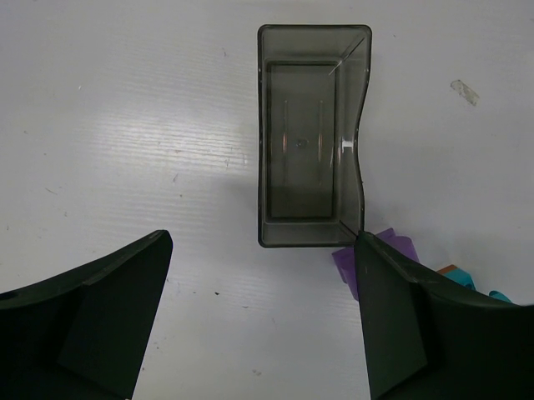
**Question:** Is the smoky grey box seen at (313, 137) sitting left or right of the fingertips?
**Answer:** right

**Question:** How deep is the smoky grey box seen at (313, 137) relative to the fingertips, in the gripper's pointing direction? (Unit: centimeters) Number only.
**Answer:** 15.5

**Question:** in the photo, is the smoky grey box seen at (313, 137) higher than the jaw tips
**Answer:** yes

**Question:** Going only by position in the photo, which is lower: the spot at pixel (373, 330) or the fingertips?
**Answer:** the spot at pixel (373, 330)

